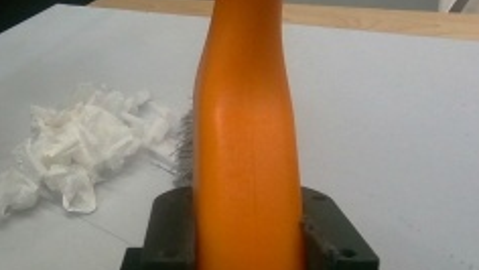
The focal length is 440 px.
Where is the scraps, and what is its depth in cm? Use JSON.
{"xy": [76, 155], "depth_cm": 30.0}
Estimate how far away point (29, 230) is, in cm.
28.9
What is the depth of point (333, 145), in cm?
29.4
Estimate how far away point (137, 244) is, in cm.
26.1
